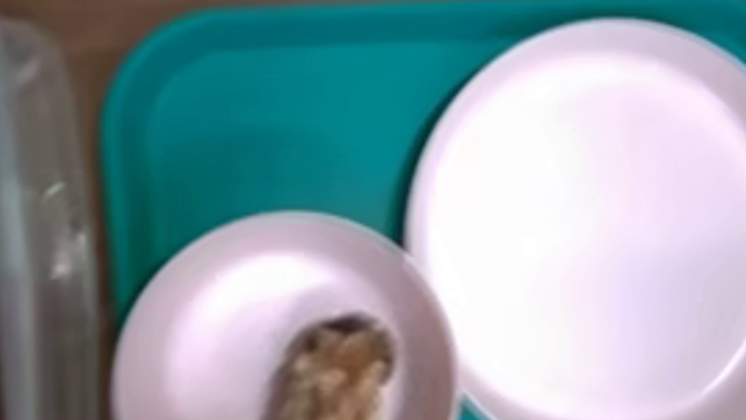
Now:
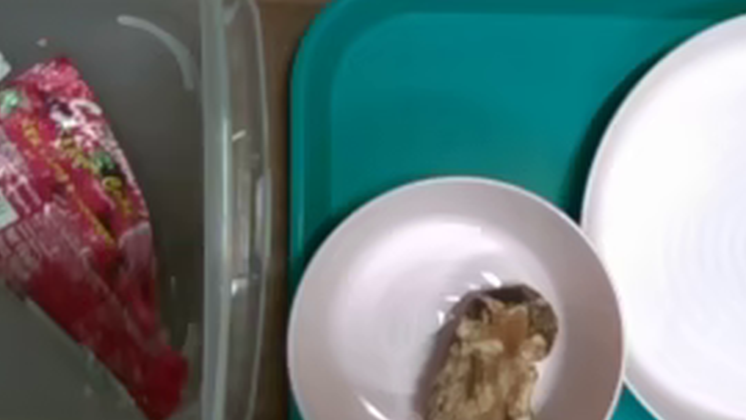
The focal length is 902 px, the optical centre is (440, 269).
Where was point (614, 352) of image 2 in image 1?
[449, 371]
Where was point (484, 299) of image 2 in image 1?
[321, 331]
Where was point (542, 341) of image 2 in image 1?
[384, 366]
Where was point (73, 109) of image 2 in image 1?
out of view
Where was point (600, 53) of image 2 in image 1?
[416, 79]
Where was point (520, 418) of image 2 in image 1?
out of view
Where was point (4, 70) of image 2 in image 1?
out of view
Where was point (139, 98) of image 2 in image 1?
out of view
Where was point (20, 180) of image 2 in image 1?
out of view
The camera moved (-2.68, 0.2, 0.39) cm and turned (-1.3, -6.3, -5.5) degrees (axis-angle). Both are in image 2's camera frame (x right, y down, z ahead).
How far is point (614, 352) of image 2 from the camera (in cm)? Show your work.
In image 1: (449, 371)
Lens distortion: small
With the camera's turn undone = (449, 371) rotated by (1.3, 6.3, 5.5) degrees = (539, 356)
Disparity in x = 539 − 614 = -75 px
Pixels from centre = 539 − 440 = 99 px
Depth = (focal length × move right − pixels from centre × move ahead) ÷ disparity = (902 × (-2.68) − 99 × 0.39) ÷ (-75) = (-2417.36 − 38.61) ÷ (-75) = -2455.97 ÷ (-75) = 32.7 cm
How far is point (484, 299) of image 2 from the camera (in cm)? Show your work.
In image 1: (321, 331)
Lens distortion: small
With the camera's turn undone = (321, 331) rotated by (1.3, 6.3, 5.5) degrees = (416, 303)
Disparity in x = 416 − 484 = -68 px
Pixels from centre = 416 − 440 = -24 px
Depth = (focal length × move right − pixels from centre × move ahead) ÷ disparity = (902 × (-2.68) − (-24) × 0.39) ÷ (-68) = (-2417.36 − (-9.36)) ÷ (-68) = -2408 ÷ (-68) = 35.4 cm
